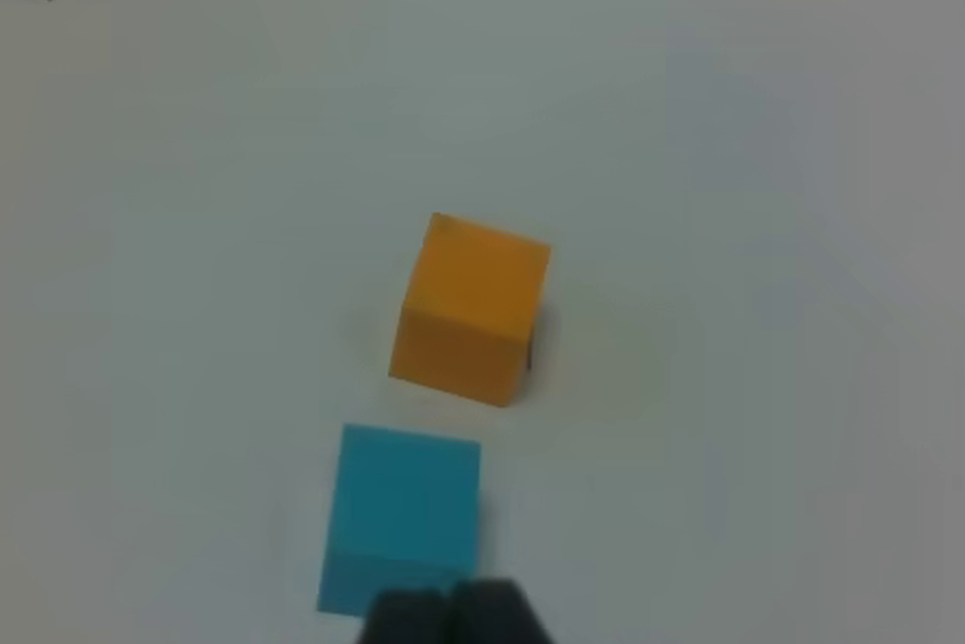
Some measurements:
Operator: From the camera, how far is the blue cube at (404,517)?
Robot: 35.6cm
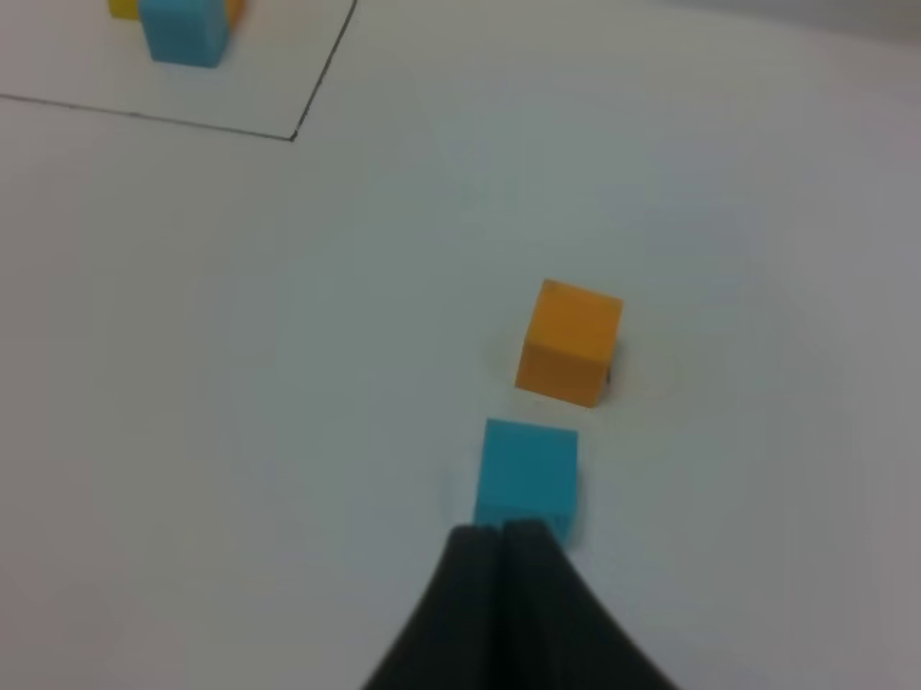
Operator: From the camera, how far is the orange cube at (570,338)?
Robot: 40.1cm
